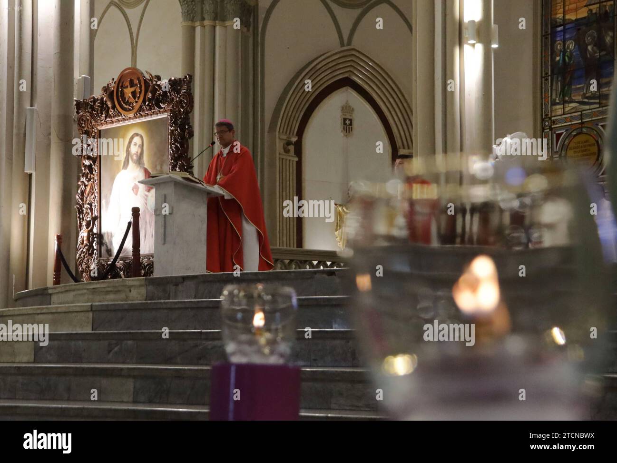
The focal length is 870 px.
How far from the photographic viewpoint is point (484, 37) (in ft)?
29.8

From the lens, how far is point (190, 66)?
14.1m

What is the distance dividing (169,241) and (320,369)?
141 inches

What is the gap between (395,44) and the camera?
54.4 feet

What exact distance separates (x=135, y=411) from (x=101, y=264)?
27.9ft

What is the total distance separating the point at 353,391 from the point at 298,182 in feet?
37.4

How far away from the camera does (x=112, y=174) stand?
12.6 meters

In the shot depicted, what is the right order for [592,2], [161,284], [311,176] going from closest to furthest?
[161,284]
[592,2]
[311,176]

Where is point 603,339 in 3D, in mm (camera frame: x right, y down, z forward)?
(165, 60, 489)

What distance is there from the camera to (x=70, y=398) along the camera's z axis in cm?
512

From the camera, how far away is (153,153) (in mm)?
12219

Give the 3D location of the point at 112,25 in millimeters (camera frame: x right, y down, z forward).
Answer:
(-3540, -3711, 15774)

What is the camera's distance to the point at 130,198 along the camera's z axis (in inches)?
487

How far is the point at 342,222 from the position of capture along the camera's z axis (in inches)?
568

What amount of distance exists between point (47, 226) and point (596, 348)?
33.2ft

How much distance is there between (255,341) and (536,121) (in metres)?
13.3

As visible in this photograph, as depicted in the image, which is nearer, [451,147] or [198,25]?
[451,147]

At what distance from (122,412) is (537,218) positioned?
392cm

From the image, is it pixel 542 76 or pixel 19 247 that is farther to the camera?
pixel 542 76

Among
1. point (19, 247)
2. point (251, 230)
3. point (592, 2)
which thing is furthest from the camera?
point (592, 2)

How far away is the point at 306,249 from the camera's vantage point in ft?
44.0

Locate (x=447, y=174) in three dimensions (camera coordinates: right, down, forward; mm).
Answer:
(80, -33, 501)
